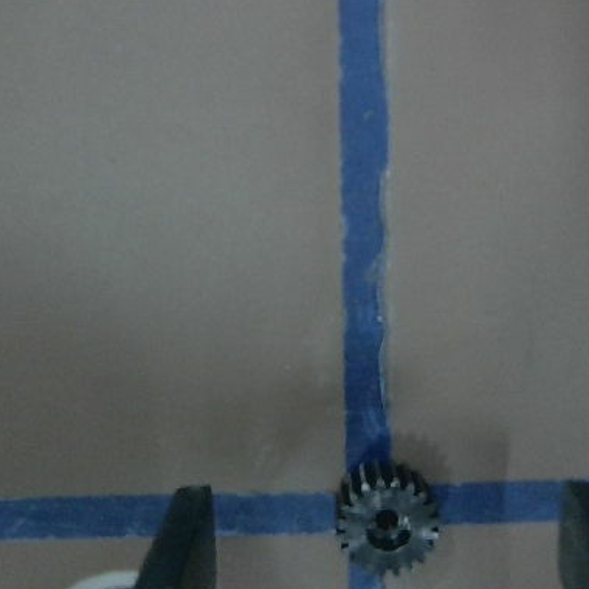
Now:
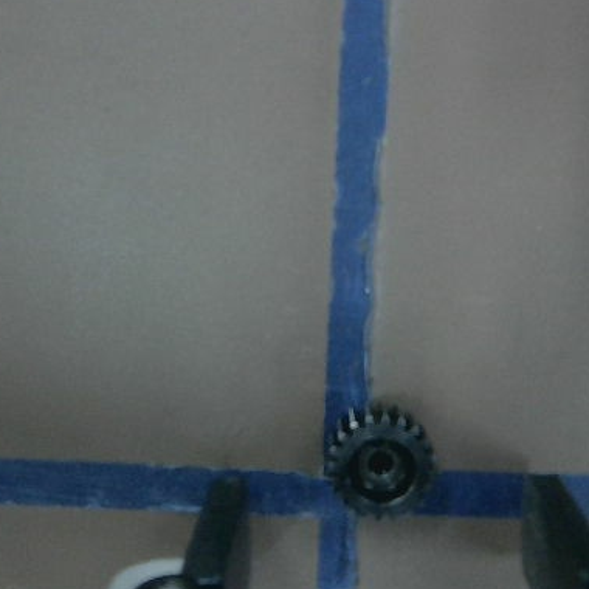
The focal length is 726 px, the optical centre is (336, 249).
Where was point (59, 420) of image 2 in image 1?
[91, 458]
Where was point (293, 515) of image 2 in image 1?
[321, 533]
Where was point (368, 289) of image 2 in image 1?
[380, 317]
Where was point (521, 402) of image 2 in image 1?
[534, 414]
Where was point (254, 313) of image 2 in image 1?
[271, 347]
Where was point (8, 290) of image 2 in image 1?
[31, 340]
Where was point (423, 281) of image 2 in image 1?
[434, 306]
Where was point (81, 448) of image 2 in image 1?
[114, 483]
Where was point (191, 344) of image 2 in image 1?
[212, 380]
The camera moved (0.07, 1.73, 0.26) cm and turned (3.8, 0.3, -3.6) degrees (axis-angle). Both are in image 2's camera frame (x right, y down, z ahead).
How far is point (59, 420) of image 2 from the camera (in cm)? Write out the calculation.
In image 1: (91, 458)
Lens distortion: small
Corrected for the turn = (91, 458) rotated by (-3.8, -0.3, 3.6) degrees = (67, 495)
Shift in y = 495 - 420 = 75 px
Pixels from centre = 495 - 249 = 246 px
Depth = (focal length × move down - pixels from centre × move ahead) / shift = (726 × 1.73 - 246 × 0.26) / 75 = (1255.98 - 63.96) / 75 = 1192.02 / 75 = 15.9 cm
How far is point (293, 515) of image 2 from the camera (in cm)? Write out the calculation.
In image 1: (321, 533)
Lens distortion: small
Corrected for the turn = (321, 533) rotated by (-3.8, -0.3, 3.6) degrees = (297, 588)
Shift in y = 588 - 515 = 73 px
Pixels from centre = 588 - 249 = 339 px
Depth = (focal length × move down - pixels from centre × move ahead) / shift = (726 × 1.73 - 339 × 0.26) / 73 = (1255.98 - 88.14) / 73 = 1167.84 / 73 = 16.0 cm
